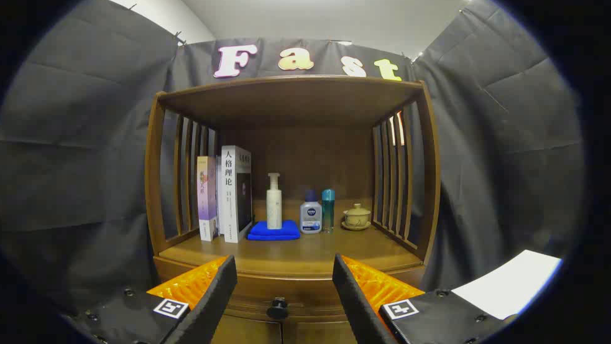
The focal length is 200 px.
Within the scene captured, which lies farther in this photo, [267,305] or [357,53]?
[357,53]

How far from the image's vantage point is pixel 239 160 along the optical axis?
490 millimetres

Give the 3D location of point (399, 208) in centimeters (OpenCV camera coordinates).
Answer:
(23.0, 10.0, 45.1)

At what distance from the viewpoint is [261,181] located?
25.61 inches

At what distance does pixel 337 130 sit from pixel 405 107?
0.279m

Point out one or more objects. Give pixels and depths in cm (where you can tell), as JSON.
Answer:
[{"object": "slim teal bottle", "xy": [328, 209], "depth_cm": 55.9}, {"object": "white pump bottle", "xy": [274, 202], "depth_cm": 54.9}, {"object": "saucer", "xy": [357, 227], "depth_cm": 55.6}, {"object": "white sheet", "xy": [509, 288]}, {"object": "blue cloth", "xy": [265, 234], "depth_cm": 48.1}, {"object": "drawer", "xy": [285, 300], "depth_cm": 29.0}]

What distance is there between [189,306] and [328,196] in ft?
1.662

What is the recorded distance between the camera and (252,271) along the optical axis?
1.006 feet

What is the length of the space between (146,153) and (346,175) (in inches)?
22.36

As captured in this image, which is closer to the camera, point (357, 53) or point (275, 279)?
point (275, 279)

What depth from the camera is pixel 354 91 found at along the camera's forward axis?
37.0cm

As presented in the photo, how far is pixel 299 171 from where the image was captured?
25.91 inches

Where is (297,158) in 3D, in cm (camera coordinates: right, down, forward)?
(-2.6, -5.1, 66.0)

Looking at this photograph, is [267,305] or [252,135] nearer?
[267,305]

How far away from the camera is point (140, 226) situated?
639mm

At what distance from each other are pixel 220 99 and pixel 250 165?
26.6 centimetres

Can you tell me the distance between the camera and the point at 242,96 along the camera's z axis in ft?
1.225

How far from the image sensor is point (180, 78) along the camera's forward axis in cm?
93.3
